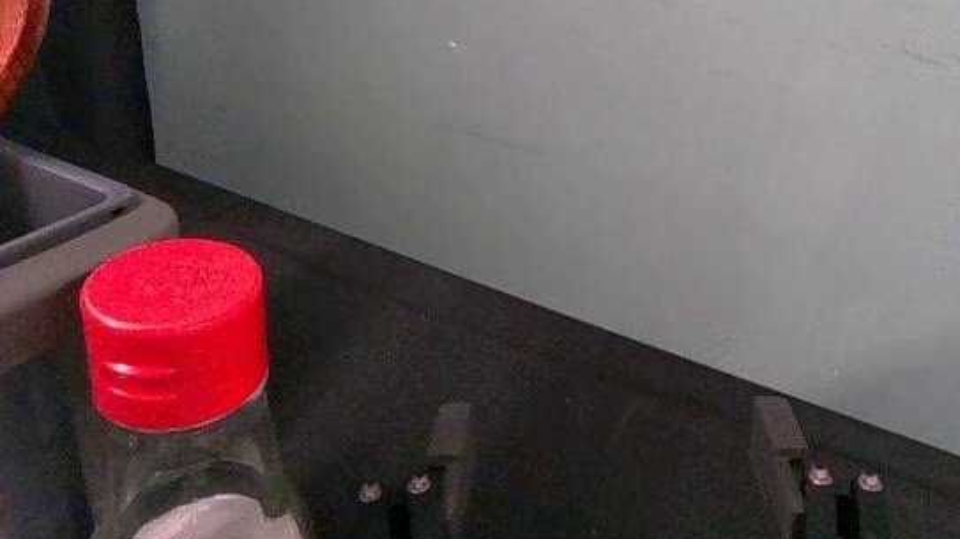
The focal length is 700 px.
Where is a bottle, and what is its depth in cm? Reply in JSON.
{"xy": [198, 509], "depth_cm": 13.5}
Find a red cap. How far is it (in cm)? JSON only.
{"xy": [174, 333], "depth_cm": 11.3}
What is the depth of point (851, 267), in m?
0.664
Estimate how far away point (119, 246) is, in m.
0.145
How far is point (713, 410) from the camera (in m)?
0.362
